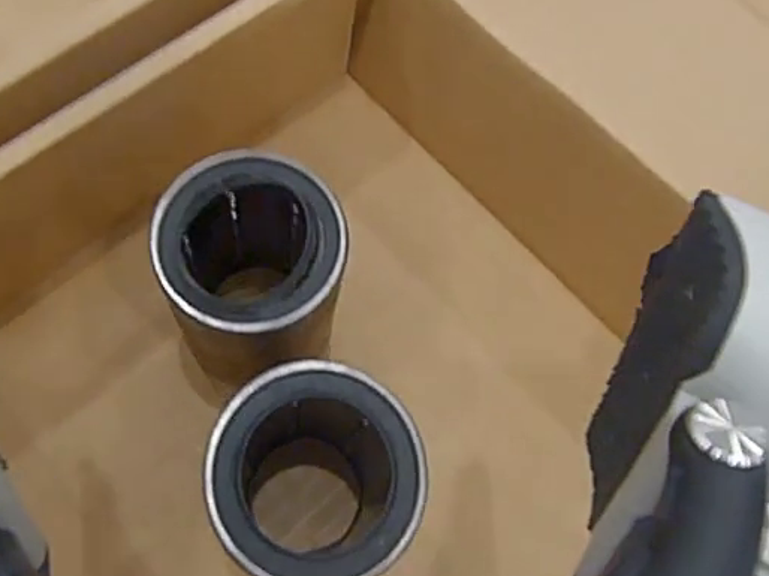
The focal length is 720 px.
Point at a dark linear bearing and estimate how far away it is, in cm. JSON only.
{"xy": [322, 412], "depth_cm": 18.3}
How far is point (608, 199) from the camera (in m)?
0.227
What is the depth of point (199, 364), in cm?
23.0
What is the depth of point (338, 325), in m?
0.250
